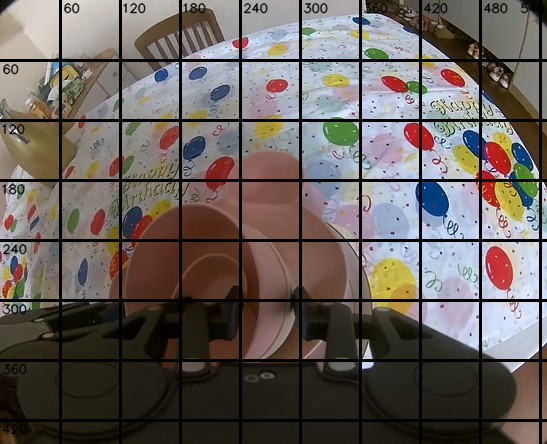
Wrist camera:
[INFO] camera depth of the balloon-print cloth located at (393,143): 10.9 inches.
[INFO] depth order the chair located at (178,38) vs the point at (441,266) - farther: The chair located at (178,38).
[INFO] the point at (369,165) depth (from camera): 10.8 inches.
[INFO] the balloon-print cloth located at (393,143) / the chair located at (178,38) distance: 48.1 inches.
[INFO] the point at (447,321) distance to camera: 7.4 inches.
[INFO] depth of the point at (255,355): 4.5 inches.
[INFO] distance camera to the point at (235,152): 13.3 inches.
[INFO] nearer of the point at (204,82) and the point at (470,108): The point at (470,108).
